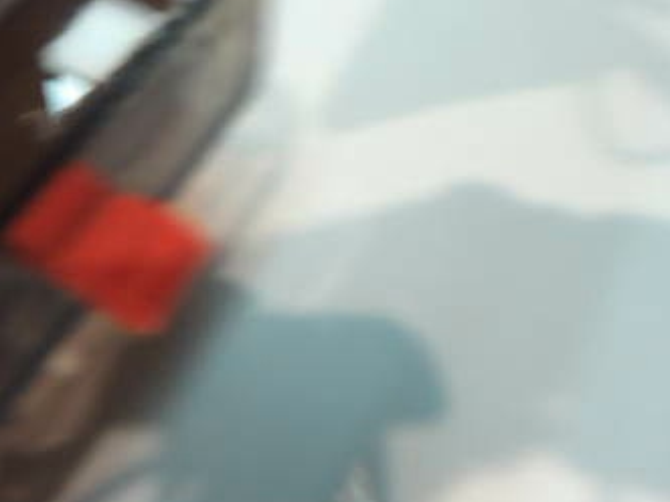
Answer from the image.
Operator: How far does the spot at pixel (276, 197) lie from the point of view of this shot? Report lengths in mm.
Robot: Around 274 millimeters.
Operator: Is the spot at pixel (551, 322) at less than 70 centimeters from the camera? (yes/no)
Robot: Yes.
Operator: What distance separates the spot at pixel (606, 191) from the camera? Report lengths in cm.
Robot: Around 28.8 centimeters.
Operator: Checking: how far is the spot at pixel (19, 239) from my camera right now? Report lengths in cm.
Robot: Around 13.3 centimeters.
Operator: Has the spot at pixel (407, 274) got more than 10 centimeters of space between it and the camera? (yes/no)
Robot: Yes.
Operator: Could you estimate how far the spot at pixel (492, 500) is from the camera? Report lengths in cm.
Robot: Around 23.6 centimeters.
